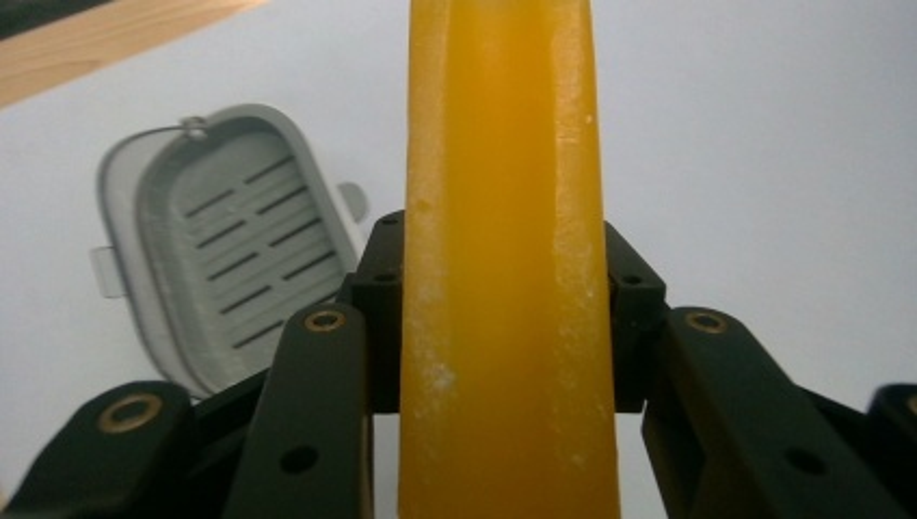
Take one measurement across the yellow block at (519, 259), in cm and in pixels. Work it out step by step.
Real size ≈ 3.2 cm
Edges: (405, 259), (604, 259)
Size in pixels = 604 - 405 = 199 px
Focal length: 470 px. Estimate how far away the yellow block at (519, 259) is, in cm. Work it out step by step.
Distance = focal length · real size / size in pixels = 470 · 3.2 / 199 = 7.6 cm
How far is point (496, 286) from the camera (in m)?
0.073
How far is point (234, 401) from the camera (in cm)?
7.2
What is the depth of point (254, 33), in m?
0.272
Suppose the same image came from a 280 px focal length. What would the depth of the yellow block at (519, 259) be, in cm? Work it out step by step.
Distance = focal length · real size / size in pixels = 280 · 3.2 / 199 = 4.5 cm
